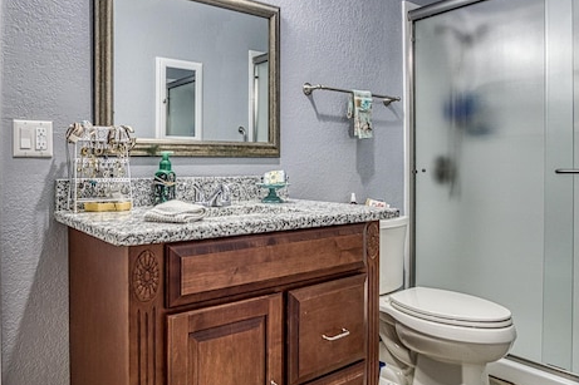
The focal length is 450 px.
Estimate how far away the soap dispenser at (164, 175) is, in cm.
153.1
